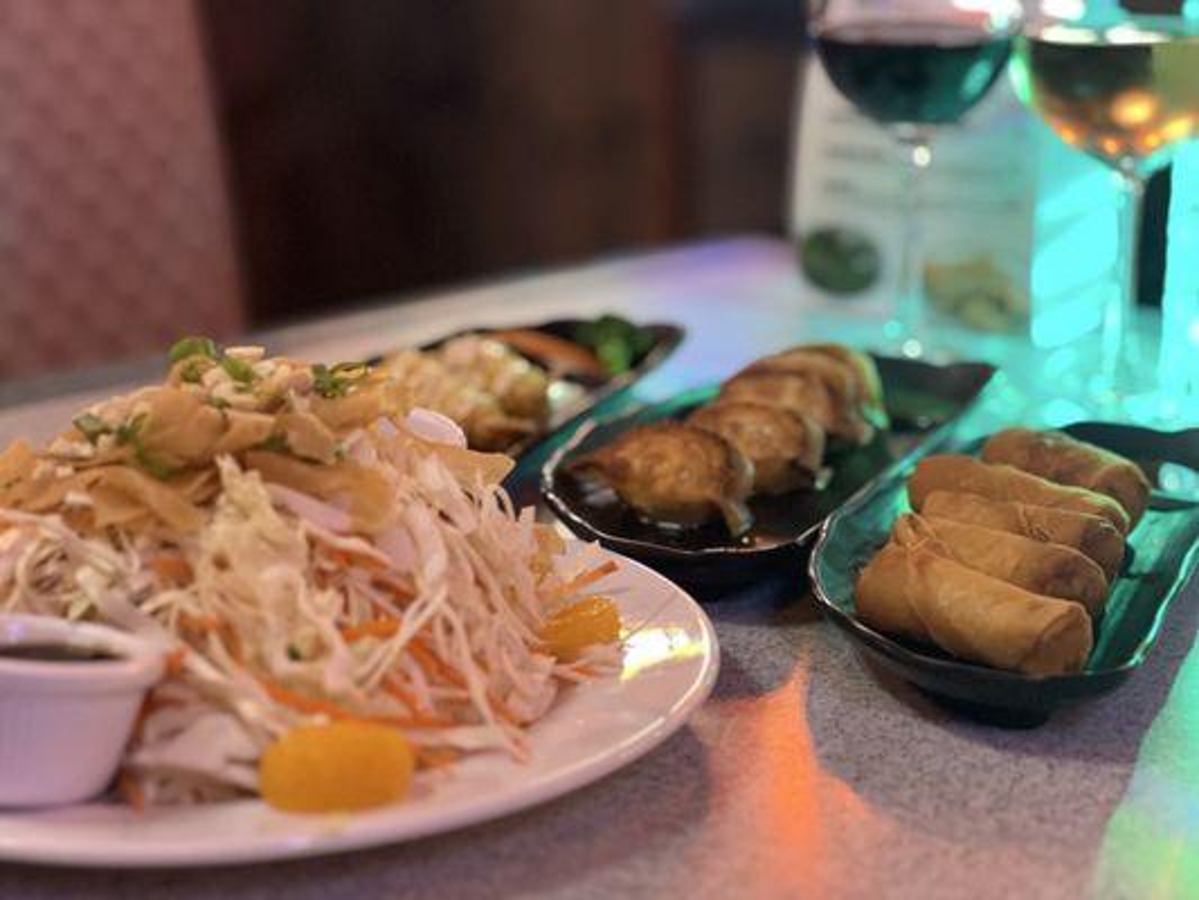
depth of the fried spring roll wrapper at (970, 613)
[inches] Leave out the unit. 29.3
The black rectangular serving dish at (772, 516) is how far from the camera? [inches] Leave out the unit. 35.0
Need depth of the spot at (788, 311) from the camera. [inches] Leave out the unit. 49.1
